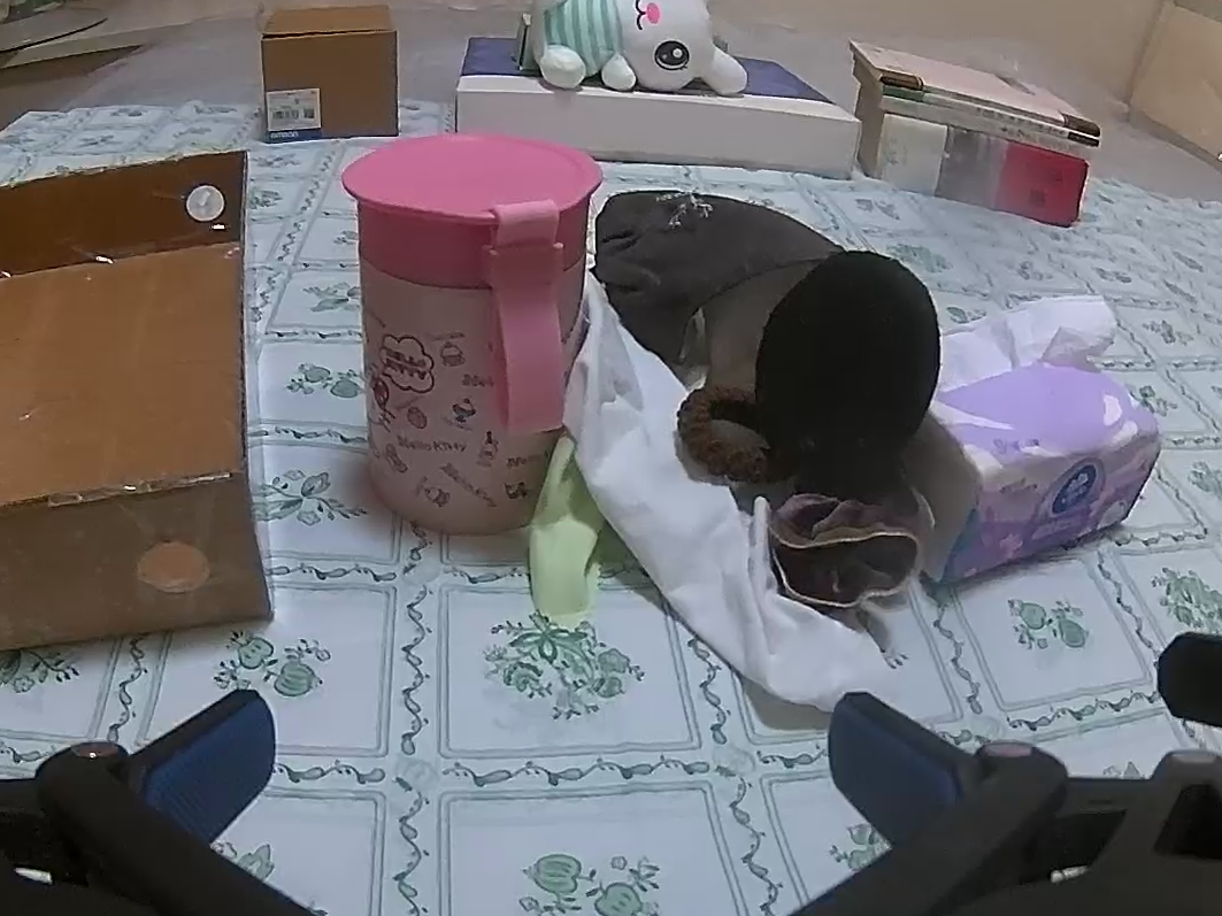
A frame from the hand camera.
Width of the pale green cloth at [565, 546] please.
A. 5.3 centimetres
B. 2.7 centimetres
B
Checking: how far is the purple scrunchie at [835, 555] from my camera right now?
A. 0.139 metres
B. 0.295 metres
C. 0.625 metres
B
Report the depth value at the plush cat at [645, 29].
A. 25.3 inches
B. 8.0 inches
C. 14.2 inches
A
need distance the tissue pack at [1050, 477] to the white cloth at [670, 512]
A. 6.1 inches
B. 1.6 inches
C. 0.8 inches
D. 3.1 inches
A
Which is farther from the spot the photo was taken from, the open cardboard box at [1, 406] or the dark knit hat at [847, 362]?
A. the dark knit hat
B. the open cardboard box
B
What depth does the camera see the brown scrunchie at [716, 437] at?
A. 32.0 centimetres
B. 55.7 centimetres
A
